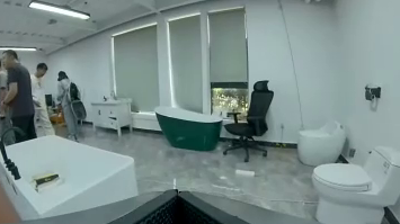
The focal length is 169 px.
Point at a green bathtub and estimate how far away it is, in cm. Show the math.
Pixel: (188, 128)
Endpoints: (158, 123), (218, 135)
Span in the image = √((218 − 158)² + (135 − 123)²) = 61 px
True span ≈ 103.4 cm
Depth = focal length × true span ÷ span in the image = 169 × 103.4 ÷ 61 = 286.5 cm
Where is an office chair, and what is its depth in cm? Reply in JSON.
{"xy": [248, 118], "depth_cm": 230.4}
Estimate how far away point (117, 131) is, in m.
3.98
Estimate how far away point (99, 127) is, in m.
4.27
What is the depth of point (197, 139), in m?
2.68
